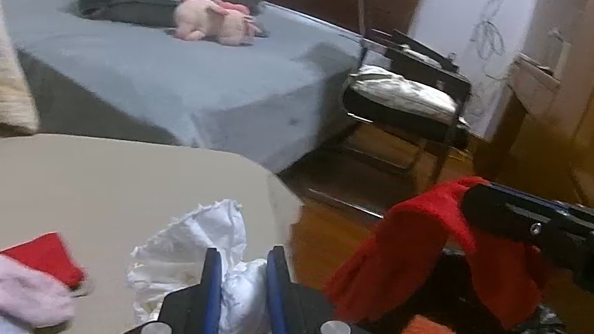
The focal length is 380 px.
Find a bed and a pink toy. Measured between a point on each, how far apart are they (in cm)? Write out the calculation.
Bed: at (169, 78), depth ~ 87.4 cm
Pink toy: at (213, 21), depth ~ 127.6 cm
Difference across the image ~ 30.5 cm
Depth difference = 127.6 - 87.4 = 40.2 cm
Distance = sqrt(difference across the image**2 + depth difference**2) = sqrt(30.5**2 + 40.2**2) = 50.5 cm
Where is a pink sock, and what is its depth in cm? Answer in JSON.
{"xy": [7, 297], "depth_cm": 21.3}
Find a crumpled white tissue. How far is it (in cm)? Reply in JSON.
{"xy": [200, 240], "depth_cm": 12.1}
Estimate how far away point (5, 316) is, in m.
0.21
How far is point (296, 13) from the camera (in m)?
2.36
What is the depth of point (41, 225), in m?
0.35
